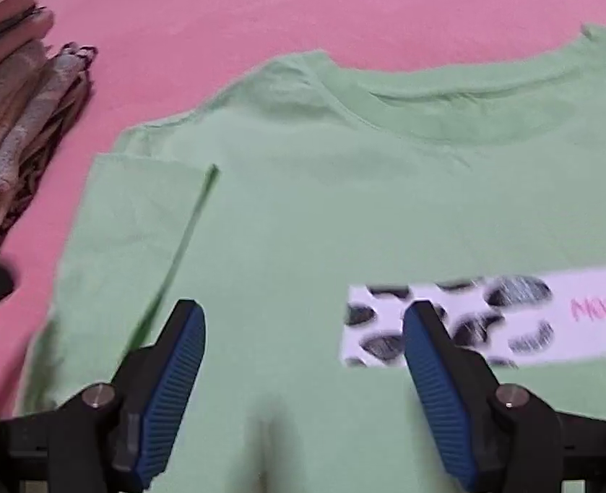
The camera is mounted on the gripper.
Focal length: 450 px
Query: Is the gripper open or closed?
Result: The gripper is open, with a wide gap between its two fingers.
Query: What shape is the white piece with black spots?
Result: The part of it in view looks like a long rectangular strip.
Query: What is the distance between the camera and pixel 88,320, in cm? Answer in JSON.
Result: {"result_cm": 21.6}
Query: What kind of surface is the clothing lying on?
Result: A plain pink surface
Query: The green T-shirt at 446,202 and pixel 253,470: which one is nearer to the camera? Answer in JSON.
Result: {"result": "pixel 253,470"}
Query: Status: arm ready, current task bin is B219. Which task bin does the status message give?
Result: The status message gives task bin B219.
